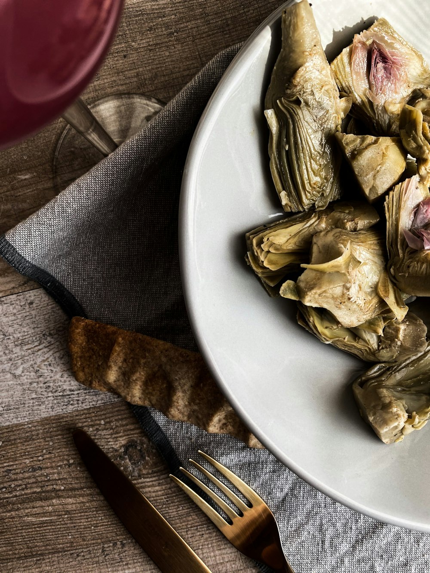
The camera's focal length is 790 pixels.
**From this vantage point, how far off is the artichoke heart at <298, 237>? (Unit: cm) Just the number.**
38.5

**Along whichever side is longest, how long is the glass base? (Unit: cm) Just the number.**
7.7

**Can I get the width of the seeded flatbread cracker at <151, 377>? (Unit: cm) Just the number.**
3.9

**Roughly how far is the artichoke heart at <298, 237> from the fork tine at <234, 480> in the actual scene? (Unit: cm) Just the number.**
17.4

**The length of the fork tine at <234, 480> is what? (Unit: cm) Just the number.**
5.1

